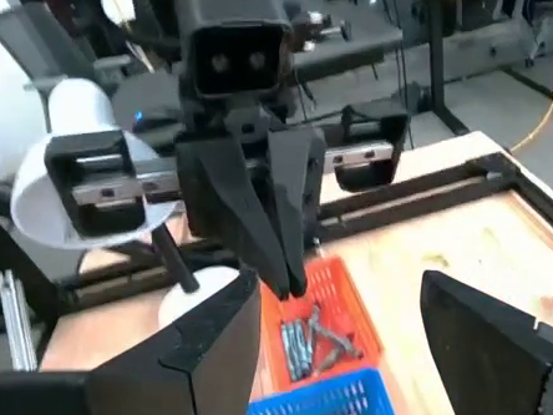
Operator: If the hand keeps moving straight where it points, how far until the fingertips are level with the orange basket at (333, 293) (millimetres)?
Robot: 351mm
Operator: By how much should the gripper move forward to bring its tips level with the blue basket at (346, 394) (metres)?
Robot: 0.206m
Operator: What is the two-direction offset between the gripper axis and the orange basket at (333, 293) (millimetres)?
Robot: 19mm right, 214mm down
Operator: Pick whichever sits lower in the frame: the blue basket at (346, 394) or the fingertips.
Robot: the blue basket at (346, 394)
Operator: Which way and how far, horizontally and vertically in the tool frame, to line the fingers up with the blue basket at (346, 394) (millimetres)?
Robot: 25mm right, 238mm down
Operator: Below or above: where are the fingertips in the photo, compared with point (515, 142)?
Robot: below
